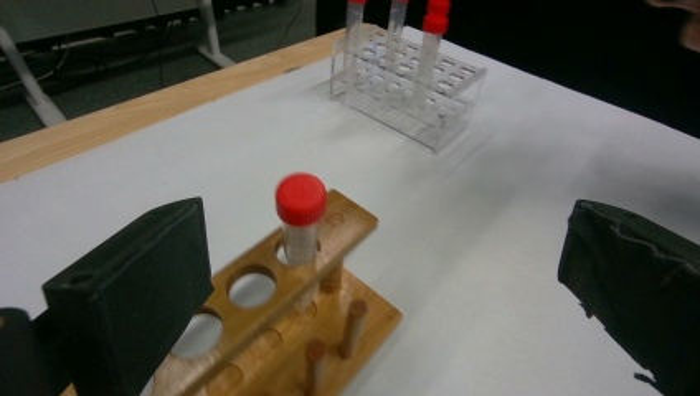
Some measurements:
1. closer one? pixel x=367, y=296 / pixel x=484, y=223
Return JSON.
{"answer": "pixel x=367, y=296"}
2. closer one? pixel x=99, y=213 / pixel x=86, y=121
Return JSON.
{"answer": "pixel x=99, y=213"}
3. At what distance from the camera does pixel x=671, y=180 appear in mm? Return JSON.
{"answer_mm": 388}
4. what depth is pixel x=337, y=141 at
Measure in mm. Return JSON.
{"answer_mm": 390}
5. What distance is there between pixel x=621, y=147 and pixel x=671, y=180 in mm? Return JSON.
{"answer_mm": 62}
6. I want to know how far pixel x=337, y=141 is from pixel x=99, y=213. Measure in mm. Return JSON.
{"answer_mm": 228}
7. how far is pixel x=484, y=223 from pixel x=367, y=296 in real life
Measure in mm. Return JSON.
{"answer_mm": 142}
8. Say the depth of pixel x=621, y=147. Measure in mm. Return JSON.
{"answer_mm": 426}
